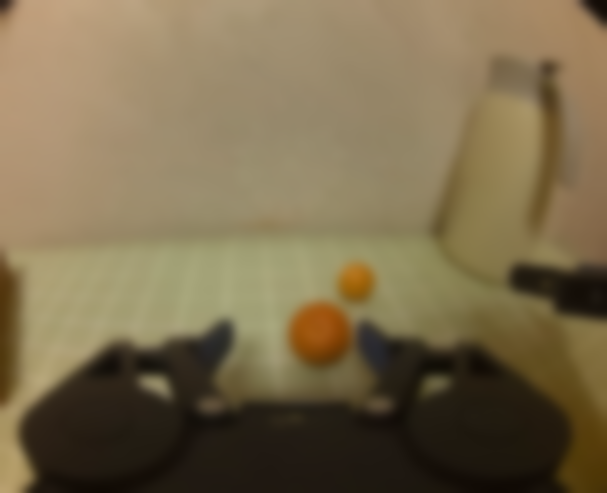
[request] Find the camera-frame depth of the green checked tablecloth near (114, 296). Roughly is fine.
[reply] approx. 22 cm
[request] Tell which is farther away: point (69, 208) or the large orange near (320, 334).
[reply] point (69, 208)
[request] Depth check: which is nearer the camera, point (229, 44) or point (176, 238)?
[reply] point (229, 44)
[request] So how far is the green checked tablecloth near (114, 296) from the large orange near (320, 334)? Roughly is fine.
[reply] approx. 19 cm
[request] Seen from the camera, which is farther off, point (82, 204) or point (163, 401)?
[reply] point (82, 204)
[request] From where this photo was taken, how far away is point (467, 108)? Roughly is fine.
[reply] approx. 30 cm
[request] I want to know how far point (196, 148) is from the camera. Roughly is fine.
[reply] approx. 29 cm
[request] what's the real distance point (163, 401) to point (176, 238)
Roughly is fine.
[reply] approx. 31 cm
